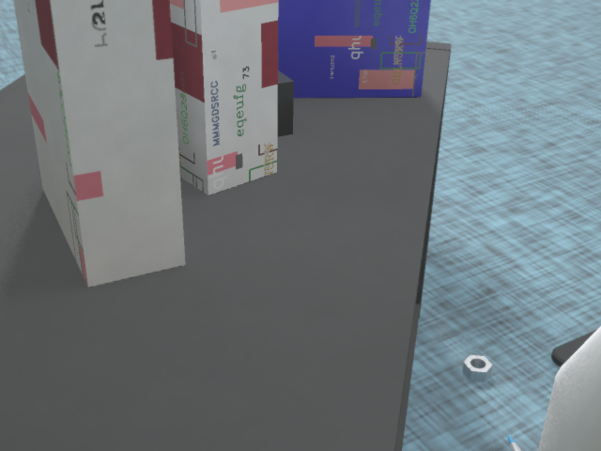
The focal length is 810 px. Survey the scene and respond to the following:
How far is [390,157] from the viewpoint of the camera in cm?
41.0

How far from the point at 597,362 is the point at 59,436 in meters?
0.199

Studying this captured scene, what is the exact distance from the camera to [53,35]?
0.257 m

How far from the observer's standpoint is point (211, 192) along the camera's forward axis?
368 mm

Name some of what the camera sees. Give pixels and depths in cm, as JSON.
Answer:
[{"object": "nut", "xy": [477, 368], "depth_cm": 61.3}]

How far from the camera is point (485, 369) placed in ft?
2.009

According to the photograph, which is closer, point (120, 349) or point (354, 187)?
point (120, 349)

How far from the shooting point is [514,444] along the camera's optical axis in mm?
544

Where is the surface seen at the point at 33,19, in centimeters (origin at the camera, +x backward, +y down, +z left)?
(-28.9, -7.3, 9.5)

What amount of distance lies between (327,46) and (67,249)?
0.681 ft

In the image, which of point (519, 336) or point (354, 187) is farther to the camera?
point (519, 336)

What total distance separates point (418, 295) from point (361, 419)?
43.5 cm

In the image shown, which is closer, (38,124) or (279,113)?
(38,124)

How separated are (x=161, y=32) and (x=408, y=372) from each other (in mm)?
395

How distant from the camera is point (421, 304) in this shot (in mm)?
702

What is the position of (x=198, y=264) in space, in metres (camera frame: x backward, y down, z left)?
(-0.319, 0.015, 0.040)

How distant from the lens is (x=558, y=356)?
0.631 meters

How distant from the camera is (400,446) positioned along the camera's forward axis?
1.755ft
